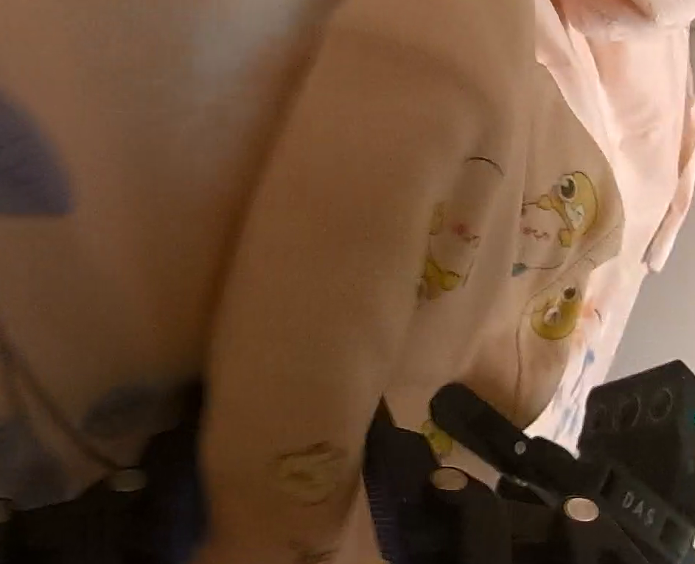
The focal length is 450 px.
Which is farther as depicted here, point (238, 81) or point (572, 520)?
point (238, 81)

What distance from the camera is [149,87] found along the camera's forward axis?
8.8 centimetres

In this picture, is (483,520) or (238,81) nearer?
(483,520)

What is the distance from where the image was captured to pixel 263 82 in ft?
0.359

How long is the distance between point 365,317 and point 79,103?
75 mm

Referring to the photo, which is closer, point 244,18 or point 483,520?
point 483,520

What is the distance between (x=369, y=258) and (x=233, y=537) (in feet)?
0.236

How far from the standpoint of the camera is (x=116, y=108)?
0.275 ft

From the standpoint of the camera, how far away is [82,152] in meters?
0.081

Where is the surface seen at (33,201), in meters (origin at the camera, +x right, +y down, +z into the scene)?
(-0.063, -0.016, 0.075)

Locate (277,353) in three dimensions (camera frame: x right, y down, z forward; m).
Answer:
(-0.014, 0.014, 0.089)

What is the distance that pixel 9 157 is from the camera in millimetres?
68

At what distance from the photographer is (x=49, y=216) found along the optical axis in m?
0.078

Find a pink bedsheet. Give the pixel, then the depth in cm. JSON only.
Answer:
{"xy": [82, 17], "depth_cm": 7.1}

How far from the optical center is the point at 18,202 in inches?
2.85

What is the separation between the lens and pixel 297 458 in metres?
0.090

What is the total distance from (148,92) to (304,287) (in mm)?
56

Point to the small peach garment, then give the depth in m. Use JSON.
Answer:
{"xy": [362, 230], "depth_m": 0.090}

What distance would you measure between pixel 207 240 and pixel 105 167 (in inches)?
1.29
